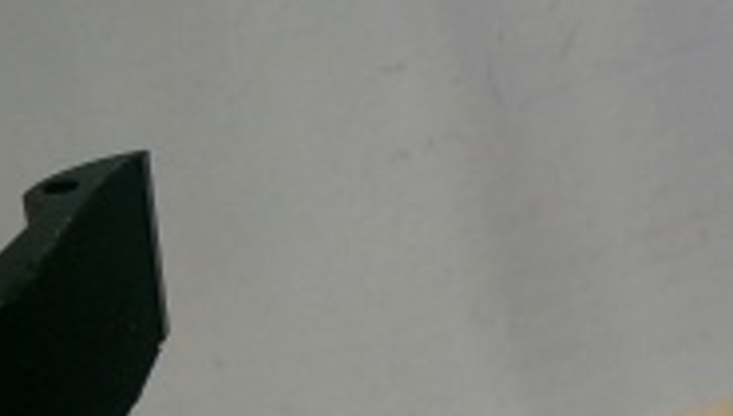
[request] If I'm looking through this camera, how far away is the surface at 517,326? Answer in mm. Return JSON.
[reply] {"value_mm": 283}
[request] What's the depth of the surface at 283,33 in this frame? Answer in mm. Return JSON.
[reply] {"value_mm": 255}
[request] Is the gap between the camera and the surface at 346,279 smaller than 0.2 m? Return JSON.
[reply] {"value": false}
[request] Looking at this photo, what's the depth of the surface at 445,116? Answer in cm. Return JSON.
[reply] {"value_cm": 26.2}
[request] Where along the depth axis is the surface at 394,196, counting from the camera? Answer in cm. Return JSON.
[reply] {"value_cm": 27.0}
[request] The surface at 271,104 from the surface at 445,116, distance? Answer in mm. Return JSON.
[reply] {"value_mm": 53}
